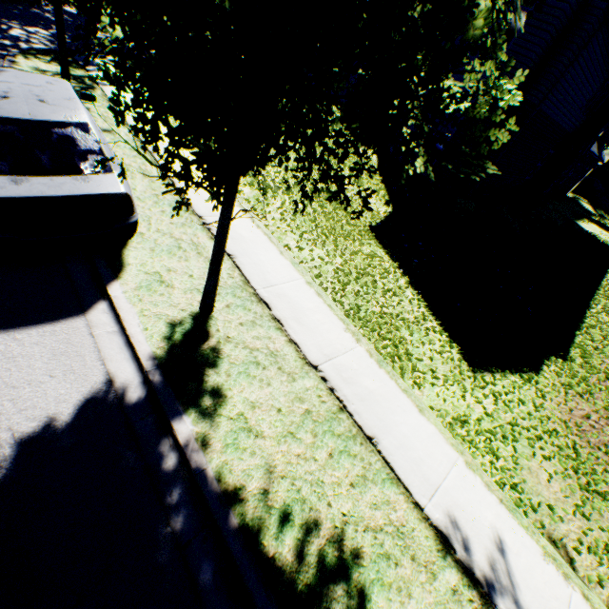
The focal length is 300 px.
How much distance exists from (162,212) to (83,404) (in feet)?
13.0

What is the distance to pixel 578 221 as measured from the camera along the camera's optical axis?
20578 millimetres

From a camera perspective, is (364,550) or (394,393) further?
(394,393)

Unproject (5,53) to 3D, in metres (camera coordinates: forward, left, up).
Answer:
(8.47, 8.32, 6.97)

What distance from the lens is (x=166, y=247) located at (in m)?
5.34

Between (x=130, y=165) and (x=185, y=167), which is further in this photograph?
(x=130, y=165)

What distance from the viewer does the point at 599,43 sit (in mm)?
10492

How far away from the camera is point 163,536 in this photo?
9.28 feet

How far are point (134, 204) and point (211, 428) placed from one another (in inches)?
133

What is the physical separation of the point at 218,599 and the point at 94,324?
3359 millimetres

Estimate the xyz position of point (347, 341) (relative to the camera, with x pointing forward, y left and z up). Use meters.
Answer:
(5.39, -0.77, -0.65)

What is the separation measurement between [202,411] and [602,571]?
5.90 m

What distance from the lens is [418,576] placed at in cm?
326

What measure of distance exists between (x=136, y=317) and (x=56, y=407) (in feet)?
4.47

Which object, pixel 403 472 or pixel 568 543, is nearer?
pixel 403 472

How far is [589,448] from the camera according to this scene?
19.0ft

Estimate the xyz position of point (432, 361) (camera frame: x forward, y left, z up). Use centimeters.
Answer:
(595, -250, -111)

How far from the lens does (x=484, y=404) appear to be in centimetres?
568

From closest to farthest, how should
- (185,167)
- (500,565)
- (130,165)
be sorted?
1. (185,167)
2. (500,565)
3. (130,165)

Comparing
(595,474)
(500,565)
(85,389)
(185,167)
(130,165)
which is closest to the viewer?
(185,167)

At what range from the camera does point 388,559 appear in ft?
10.7

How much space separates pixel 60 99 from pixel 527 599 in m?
8.76

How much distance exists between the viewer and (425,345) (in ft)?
20.6
